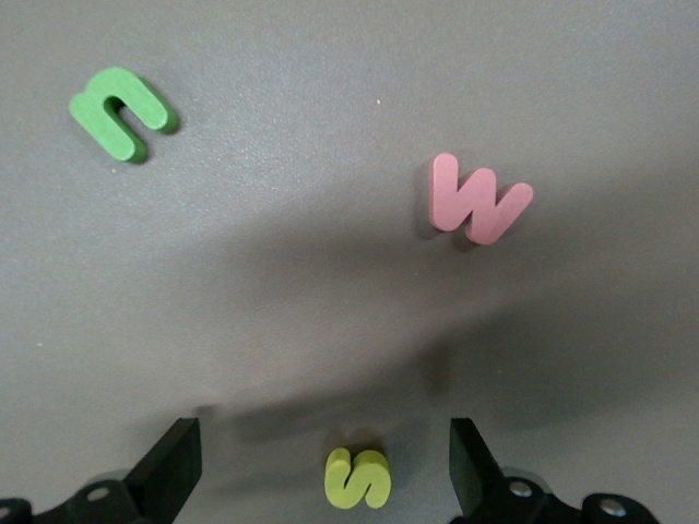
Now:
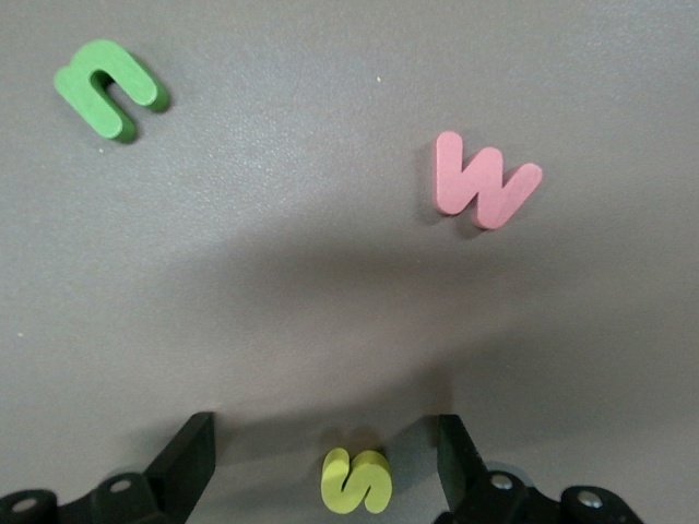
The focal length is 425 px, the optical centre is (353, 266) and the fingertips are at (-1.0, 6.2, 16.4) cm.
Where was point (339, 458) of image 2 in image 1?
[341, 458]
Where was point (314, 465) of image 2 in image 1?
[316, 462]
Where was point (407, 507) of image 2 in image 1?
[406, 501]
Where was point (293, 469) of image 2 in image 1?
[292, 461]
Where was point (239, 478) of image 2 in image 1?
[236, 469]
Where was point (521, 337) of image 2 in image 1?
[516, 332]
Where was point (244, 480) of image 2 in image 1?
[241, 471]
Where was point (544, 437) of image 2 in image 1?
[541, 419]
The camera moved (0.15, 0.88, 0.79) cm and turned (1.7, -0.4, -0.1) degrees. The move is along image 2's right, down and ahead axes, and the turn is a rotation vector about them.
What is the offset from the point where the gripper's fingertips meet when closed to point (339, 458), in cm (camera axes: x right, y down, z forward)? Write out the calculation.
In image 1: (341, 458)
Lens distortion: small
Without the rotation = (341, 458) rotated by (-1.7, 0.4, 0.1) degrees = (343, 473)
Shift in y = 473 - 458 = 15 px
Pixels from centre = 473 - 266 = 207 px
Depth = (focal length * move down - pixels from centre * move ahead) / shift = (425 * 0.88 - 207 * 0.79) / 15 = (374 - 163.53) / 15 = 210.47 / 15 = 14.0 cm
Right of the camera = (x - centre x) * depth / focal length = (339 - 353) * 14.0 / 425 = -0.5 cm
Down from the camera = (y - centre y) * depth / focal length = (458 - 266) * 14.0 / 425 = 6.3 cm
From the fingertips = (right, down, depth) - fingertips = (-0.5, 6.3, 14.0) - (-1.0, 6.2, 16.4) = (0.5, 0.1, -2.4) cm
Would the fingertips close on that exact spot? yes
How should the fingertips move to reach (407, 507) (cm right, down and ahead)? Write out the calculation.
In image 1: (406, 501)
Lens distortion: small
Without the rotation = (406, 501) rotated by (-1.7, 0.4, 0.1) degrees = (410, 518)
Shift in y = 518 - 507 = 11 px
Pixels from centre = 518 - 266 = 252 px
Depth = (focal length * move down - pixels from centre * move ahead) / shift = (425 * 0.88 - 252 * 0.79) / 11 = (374 - 199.08) / 11 = 174.92 / 11 = 15.9 cm
Right of the camera = (x - centre x) * depth / focal length = (407 - 353) * 15.9 / 425 = 2.0 cm
Down from the camera = (y - centre y) * depth / focal length = (507 - 266) * 15.9 / 425 = 9.0 cm
From the fingertips = (right, down, depth) - fingertips = (2.0, 9.0, 15.9) - (-1.0, 6.2, 16.4) = (3.0, 2.8, -0.5) cm
Would the fingertips close on that exact spot? no
